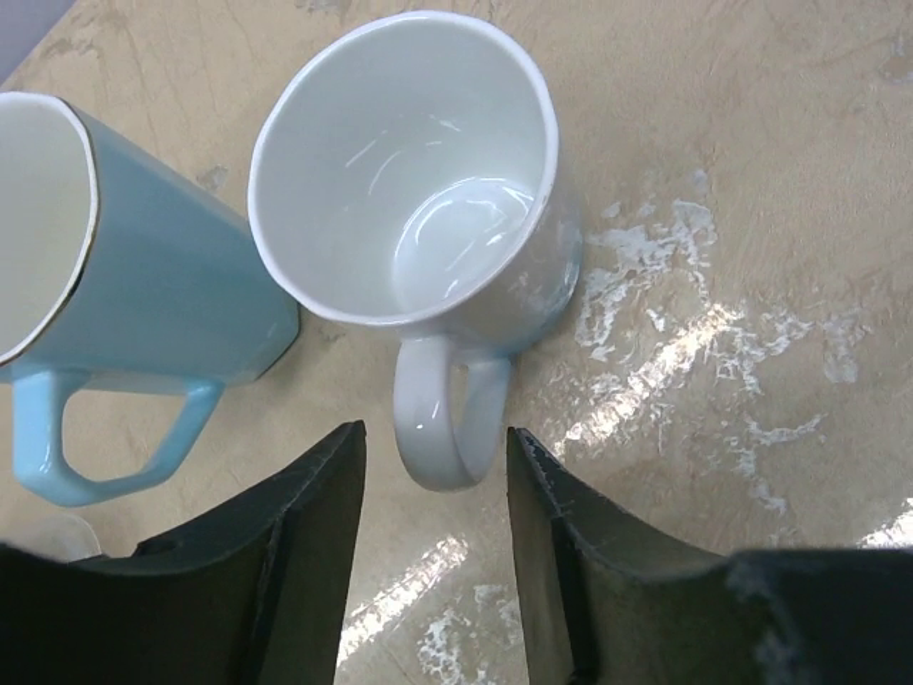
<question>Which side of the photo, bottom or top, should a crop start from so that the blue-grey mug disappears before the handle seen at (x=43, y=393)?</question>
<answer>top</answer>
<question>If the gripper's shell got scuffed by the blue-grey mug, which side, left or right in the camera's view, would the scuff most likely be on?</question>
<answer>left</answer>
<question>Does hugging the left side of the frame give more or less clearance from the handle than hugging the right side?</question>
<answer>less</answer>
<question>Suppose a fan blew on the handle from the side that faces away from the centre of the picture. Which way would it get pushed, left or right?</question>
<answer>right</answer>
